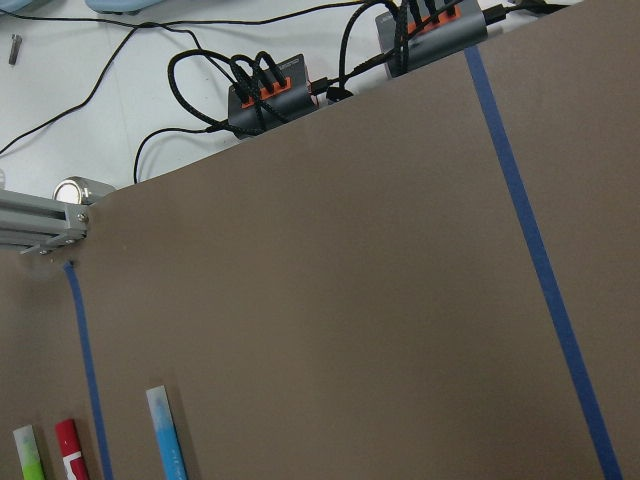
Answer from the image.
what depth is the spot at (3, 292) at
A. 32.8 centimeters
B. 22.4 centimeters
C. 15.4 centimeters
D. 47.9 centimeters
D

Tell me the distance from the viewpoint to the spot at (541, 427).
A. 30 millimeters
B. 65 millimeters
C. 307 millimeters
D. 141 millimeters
C

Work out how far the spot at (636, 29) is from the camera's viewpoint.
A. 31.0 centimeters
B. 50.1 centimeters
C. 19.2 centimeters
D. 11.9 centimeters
A

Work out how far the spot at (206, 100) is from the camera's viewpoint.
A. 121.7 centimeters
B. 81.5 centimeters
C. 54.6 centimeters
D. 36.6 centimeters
C

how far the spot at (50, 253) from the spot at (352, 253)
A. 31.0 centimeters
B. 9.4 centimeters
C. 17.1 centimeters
A

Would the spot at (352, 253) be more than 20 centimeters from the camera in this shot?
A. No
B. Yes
B

